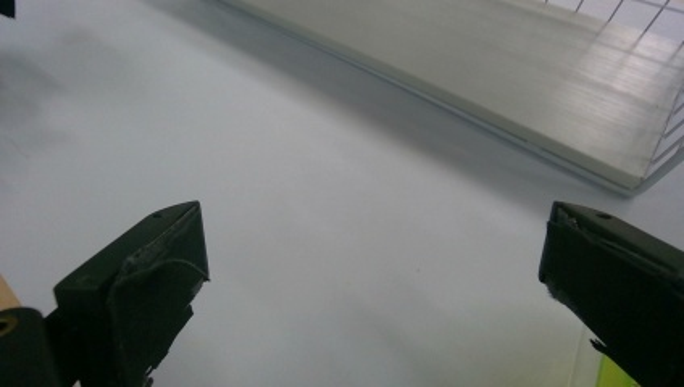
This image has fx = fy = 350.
Question: How much distance separates the camera from the point at <41, 170>?
[A] 38.2 cm
[B] 22.0 cm
[C] 12.7 cm
Answer: B

Question: How far off is the point at <576, 302> from the point at <512, 16>?
[A] 27.6 cm
[B] 48.7 cm
[C] 86.3 cm
Answer: A

Question: Calculate the distance from the point at <41, 170> to the point at <541, 362>.
[A] 45.0 cm
[B] 29.9 cm
Answer: B

Question: What distance separates the point at <576, 302> from the camera?
[A] 12.2 cm
[B] 19.0 cm
[C] 5.0 cm
[D] 7.8 cm
Answer: D

Question: The point at <541, 362> or the point at <581, 199>: which one is farther away from the camera?
[A] the point at <581, 199>
[B] the point at <541, 362>
Answer: A

Question: Between the point at <437, 52> and the point at <257, 315>, which is further from where the shot was taken?
[A] the point at <257, 315>
[B] the point at <437, 52>
Answer: B

